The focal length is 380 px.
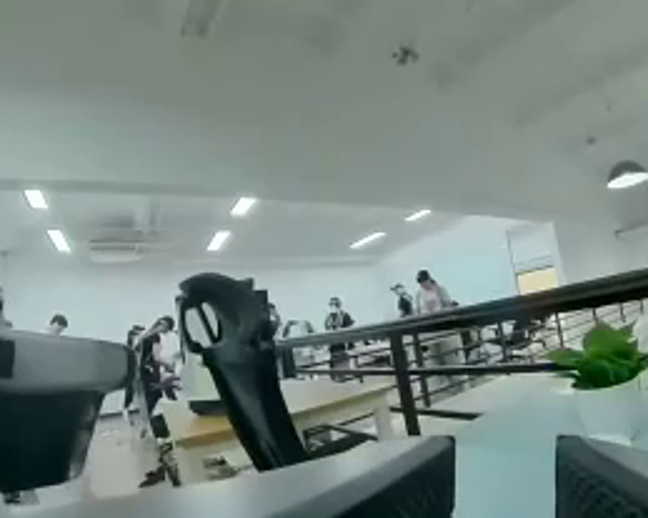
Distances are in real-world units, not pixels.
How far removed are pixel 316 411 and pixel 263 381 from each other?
0.762 metres

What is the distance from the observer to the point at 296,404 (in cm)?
148.2

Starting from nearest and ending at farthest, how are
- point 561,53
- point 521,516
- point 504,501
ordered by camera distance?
point 521,516 < point 504,501 < point 561,53

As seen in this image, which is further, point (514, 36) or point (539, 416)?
point (514, 36)

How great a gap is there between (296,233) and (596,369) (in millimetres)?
6469

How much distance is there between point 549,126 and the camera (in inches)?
182.79

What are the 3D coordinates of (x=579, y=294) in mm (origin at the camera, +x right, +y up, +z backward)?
(662, -99, -846)

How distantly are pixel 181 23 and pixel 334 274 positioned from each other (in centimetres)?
446.0

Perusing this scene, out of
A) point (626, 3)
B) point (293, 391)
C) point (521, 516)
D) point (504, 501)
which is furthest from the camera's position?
point (626, 3)

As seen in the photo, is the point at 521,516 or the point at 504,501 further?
the point at 504,501

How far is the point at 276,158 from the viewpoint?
135.37 inches

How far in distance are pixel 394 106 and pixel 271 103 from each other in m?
1.333

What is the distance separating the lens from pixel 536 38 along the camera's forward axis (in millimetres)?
3224

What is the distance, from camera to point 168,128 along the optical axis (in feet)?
10.019

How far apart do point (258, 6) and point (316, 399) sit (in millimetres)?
3097

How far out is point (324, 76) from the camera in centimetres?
362.5

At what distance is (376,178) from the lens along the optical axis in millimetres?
3861

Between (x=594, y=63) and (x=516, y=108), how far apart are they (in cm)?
127.9

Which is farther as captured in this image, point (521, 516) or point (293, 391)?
point (293, 391)

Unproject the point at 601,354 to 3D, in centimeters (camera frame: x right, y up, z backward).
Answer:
(38.9, -14.7, -43.8)

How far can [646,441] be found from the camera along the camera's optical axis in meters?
0.380

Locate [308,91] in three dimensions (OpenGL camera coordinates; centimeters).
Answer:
(-21.2, 154.6, -356.9)

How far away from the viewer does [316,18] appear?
3229 mm
